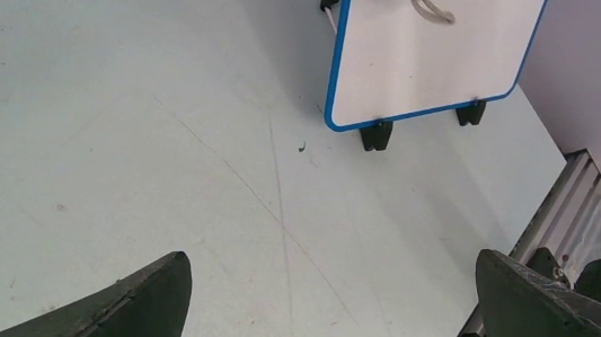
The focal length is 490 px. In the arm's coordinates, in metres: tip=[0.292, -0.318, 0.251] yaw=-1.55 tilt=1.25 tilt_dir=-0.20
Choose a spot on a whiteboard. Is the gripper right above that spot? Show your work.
Whiteboard: at (447, 55)
Where the gripper would land: (152, 312)
Gap right in the image ≈ 0.243 m
Gap up in the image ≈ 0.257 m
Image right, in the arm's axes = (cos(yaw), sin(yaw)) = (cos(-1.55), sin(-1.55)) = (0.021, -1.000)
Image up, in the arm's axes = (-sin(yaw), cos(yaw)) = (1.000, 0.021)
Move = gap right × image right + gap up × image up = 0.243 × (0.021, -1.000) + 0.257 × (1.000, 0.021) = (0.262, -0.238) m
Goal = tip + move = (0.292, -0.318) + (0.262, -0.238) = (0.554, -0.556) m
Length of the move = √(0.262² + (-0.238)²) = 0.354 m
Lined up (within 0.02 m)? 0.354 ≥ 0.02, so no
